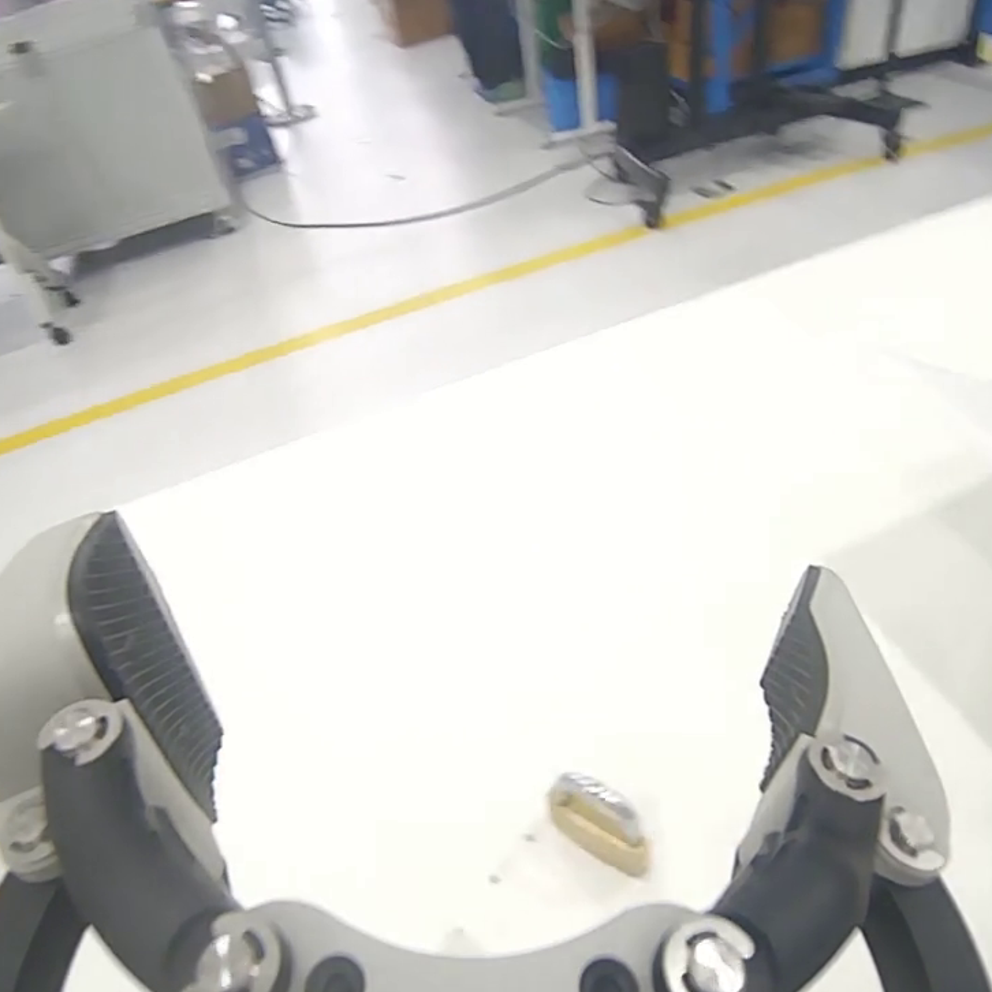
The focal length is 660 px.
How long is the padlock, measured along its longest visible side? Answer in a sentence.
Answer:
The longest side of the padlock is approximately 2.0 in.
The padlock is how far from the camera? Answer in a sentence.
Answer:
The camera is separated from the padlock by 10.3 in.
